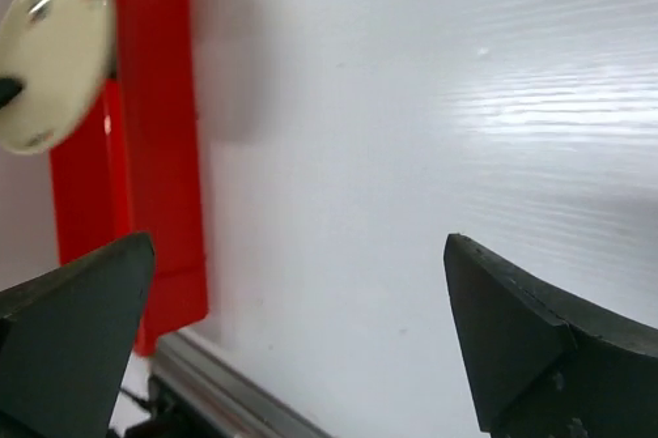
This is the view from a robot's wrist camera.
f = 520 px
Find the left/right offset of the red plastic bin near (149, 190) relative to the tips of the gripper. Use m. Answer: Left: 0.148m.
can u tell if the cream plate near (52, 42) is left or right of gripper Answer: Left.
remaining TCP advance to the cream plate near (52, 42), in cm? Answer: 26.6cm.
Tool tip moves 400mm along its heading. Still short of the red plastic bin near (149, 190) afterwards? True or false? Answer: False.
